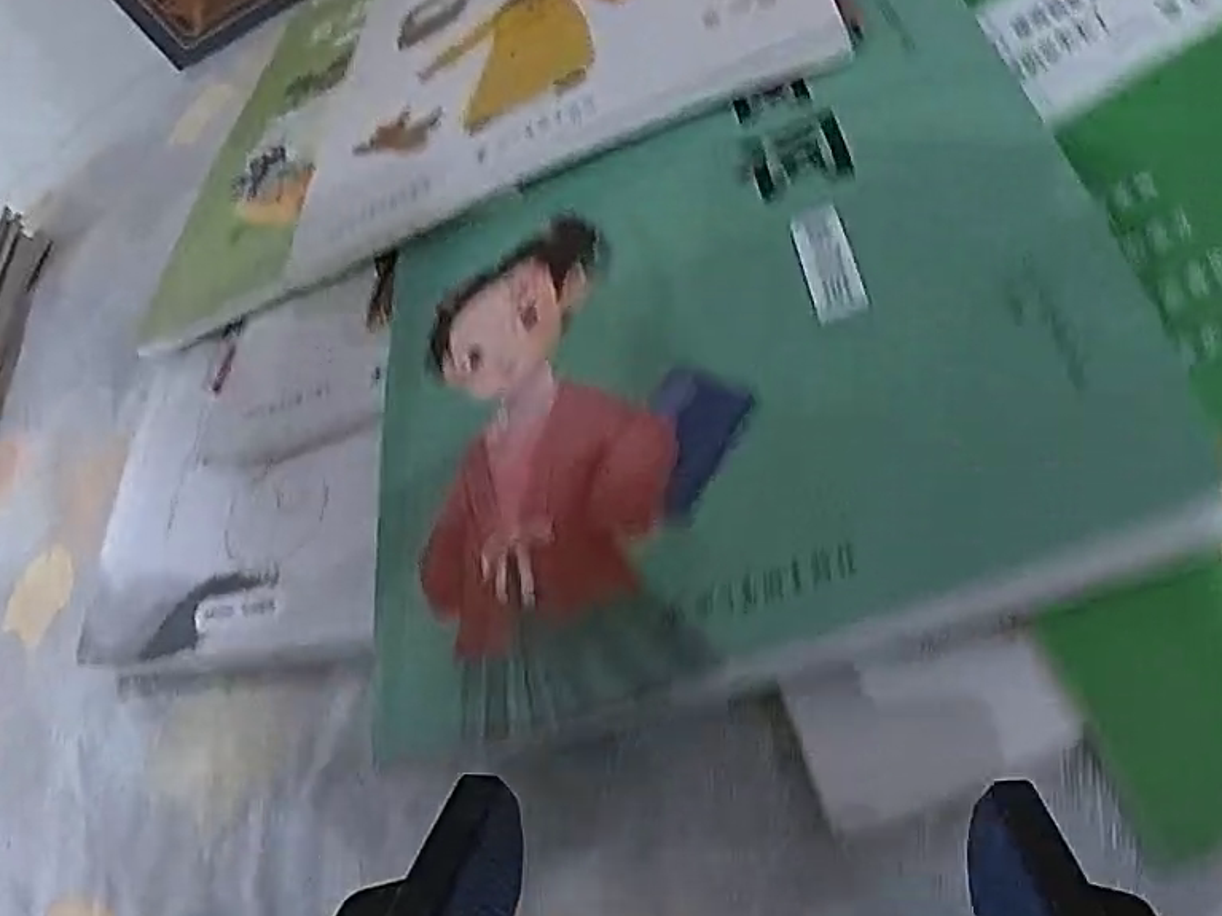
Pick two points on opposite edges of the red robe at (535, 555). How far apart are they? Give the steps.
Real span ≈ 5.5 cm
Endpoints: (494, 655), (604, 394)
Span in the image = √((604 − 494)² + (655 − 394)²) = 283 px
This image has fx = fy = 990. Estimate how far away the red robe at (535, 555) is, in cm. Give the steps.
Depth = focal length × real span / span in the image = 990 × 5.5 / 283 = 19.2 cm
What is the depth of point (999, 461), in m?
0.153
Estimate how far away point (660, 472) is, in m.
0.180
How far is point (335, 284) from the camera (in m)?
0.268
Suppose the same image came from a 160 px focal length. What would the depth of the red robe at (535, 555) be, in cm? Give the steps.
Depth = focal length × real span / span in the image = 160 × 5.5 / 283 = 3.1 cm
